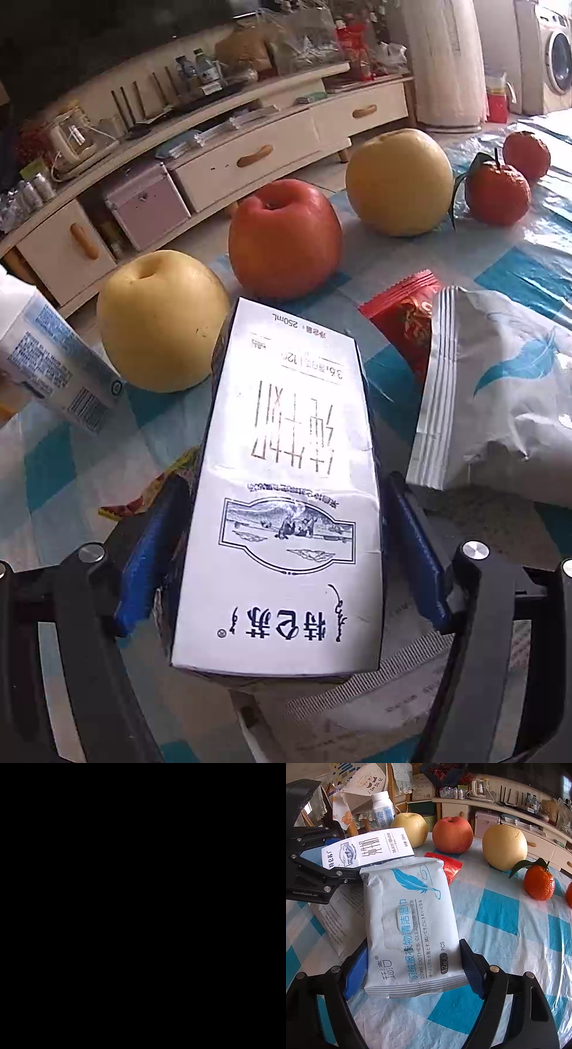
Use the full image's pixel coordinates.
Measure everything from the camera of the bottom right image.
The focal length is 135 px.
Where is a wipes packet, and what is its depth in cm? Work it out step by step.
Pixel: (410, 921)
Edges: (367, 936), (455, 918)
Size in the image = √((455 - 367)² + (936 - 918)²) = 90 px
Real size ≈ 7.5 cm
Distance = focal length × real size / size in the image = 135 × 7.5 / 90 = 11.2 cm
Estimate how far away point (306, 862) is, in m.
0.098
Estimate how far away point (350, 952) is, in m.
0.131
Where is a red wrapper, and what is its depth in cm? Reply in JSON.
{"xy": [451, 866], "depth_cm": 16.4}
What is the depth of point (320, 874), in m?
0.105
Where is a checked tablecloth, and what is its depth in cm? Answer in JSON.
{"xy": [516, 938], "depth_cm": 11.5}
